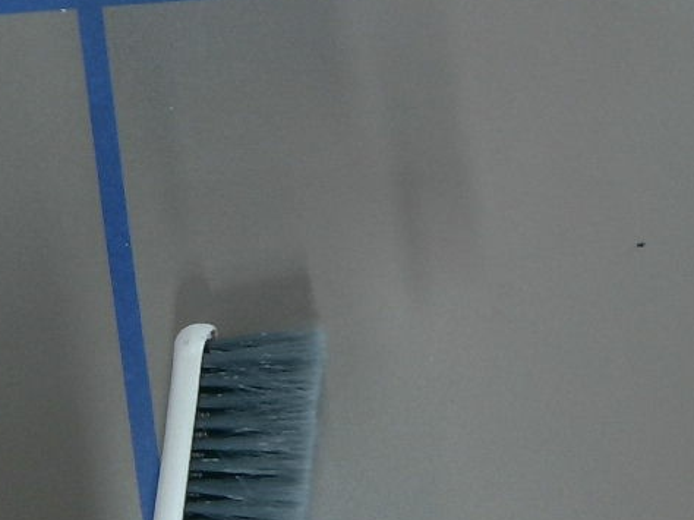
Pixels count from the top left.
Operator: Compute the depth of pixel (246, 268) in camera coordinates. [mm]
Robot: around 286 mm
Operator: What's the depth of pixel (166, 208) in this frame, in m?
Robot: around 0.280 m
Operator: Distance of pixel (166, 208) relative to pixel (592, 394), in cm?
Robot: around 20.6 cm
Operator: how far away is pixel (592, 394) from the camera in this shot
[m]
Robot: around 0.311 m
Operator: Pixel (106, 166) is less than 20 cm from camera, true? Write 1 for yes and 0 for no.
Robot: 0
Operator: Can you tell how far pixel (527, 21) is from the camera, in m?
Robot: around 0.302 m
